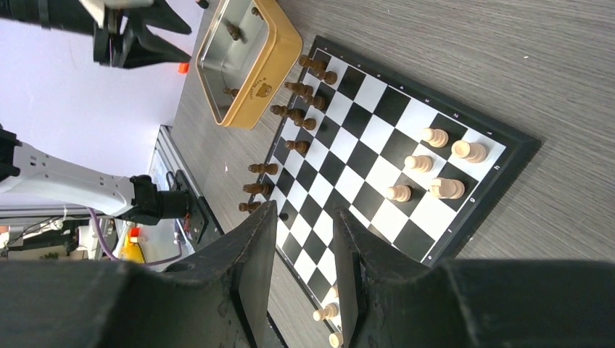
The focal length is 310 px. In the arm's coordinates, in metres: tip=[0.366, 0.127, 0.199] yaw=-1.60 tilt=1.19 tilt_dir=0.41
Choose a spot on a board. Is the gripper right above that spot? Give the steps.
Board: at (381, 109)
Going straight down, the gripper lands at: (450, 211)
Error right in the picture ≈ -0.065 m
Error up in the picture ≈ 0.105 m
Picture right, in the arm's axes = (cos(yaw), sin(yaw)) = (cos(-1.60), sin(-1.60)) = (-0.029, -1.000)
Picture up, in the arm's axes = (-sin(yaw), cos(yaw)) = (1.000, -0.029)
Move = error right * picture right + error up * picture up = -0.065 * (-0.029, -1.000) + 0.105 * (1.000, -0.029) = (0.107, 0.062) m
Target = tip + move = (0.366, 0.127) + (0.107, 0.062) = (0.473, 0.189) m
Length of the move = sqrt(0.107^2 + 0.062^2) = 0.124 m
Lined up (within 0.02 m)? 0.124 >= 0.02, so no
